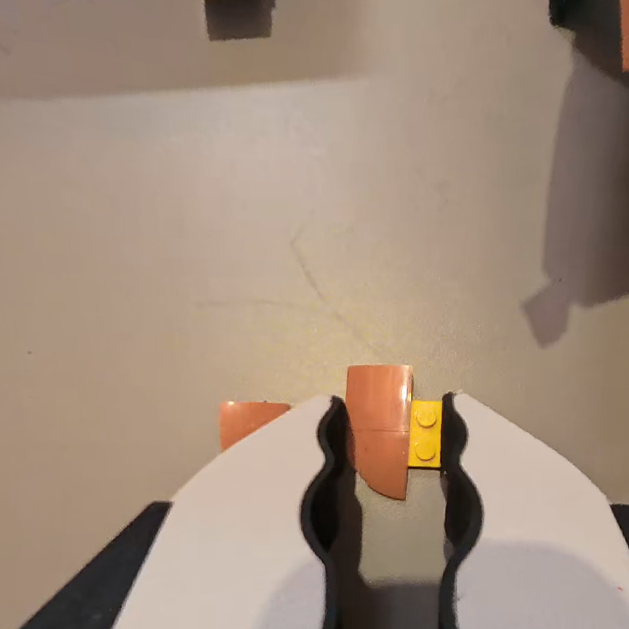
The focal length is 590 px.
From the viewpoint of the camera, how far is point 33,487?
14.8 centimetres

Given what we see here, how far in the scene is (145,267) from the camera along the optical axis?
0.163 m

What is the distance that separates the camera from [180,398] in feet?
0.494

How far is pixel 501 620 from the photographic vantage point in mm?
64

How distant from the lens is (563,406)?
0.453 feet

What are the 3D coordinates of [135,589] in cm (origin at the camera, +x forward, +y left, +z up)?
(7.5, 2.3, -3.7)

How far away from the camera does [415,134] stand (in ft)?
0.544

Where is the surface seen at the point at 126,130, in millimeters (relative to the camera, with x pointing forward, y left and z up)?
(175, 46, 43)

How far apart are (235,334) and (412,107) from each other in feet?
0.248

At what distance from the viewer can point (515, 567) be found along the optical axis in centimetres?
7.3

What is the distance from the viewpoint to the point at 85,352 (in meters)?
0.157

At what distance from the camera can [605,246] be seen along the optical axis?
5.90 inches

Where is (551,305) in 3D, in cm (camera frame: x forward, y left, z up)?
(14.7, -6.1, 0.1)
